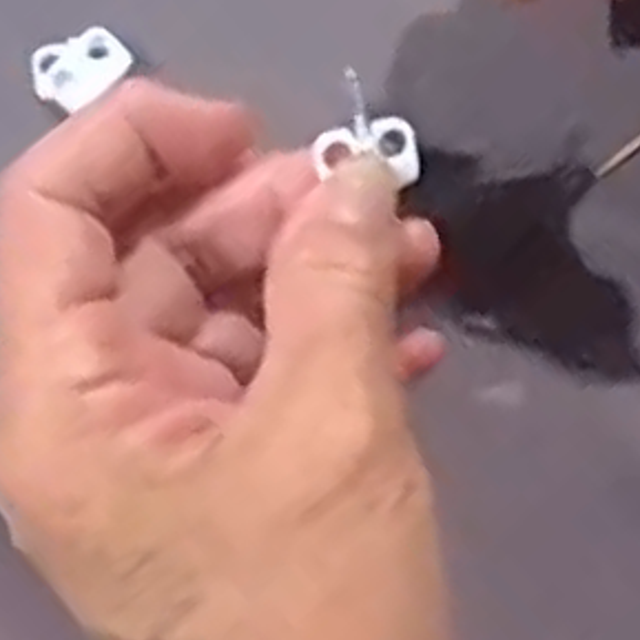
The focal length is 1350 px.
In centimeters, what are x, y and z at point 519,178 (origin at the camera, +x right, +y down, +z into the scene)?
(4.3, -3.0, 29.1)

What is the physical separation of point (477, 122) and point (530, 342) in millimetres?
51

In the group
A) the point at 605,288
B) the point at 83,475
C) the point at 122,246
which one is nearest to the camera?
the point at 83,475

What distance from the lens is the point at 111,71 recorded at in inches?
11.81

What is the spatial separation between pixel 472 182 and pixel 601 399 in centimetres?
5.5

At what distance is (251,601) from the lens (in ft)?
0.626

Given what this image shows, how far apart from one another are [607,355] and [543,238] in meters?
0.029

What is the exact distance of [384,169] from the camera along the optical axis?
239mm

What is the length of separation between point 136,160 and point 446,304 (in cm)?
8.4

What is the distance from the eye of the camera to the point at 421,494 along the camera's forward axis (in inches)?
8.06

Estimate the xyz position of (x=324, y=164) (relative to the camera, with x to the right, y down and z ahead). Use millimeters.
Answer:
(1, -27, 238)

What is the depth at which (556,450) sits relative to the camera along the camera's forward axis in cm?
27.5

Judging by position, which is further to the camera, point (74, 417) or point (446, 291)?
point (446, 291)

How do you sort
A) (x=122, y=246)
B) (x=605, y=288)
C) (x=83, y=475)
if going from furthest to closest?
(x=605, y=288) > (x=122, y=246) > (x=83, y=475)

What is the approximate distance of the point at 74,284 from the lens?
8.57 inches

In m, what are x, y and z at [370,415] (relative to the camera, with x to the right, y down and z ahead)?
(0.008, 0.014, 0.204)

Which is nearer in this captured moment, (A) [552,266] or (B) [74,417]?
(B) [74,417]

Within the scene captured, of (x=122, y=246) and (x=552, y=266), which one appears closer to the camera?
(x=122, y=246)

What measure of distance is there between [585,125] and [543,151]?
0.036ft

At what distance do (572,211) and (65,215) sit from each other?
11.7 cm

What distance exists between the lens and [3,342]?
0.692 ft

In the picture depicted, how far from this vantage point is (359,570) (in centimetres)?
19.4

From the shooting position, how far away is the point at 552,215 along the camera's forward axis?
0.945 feet
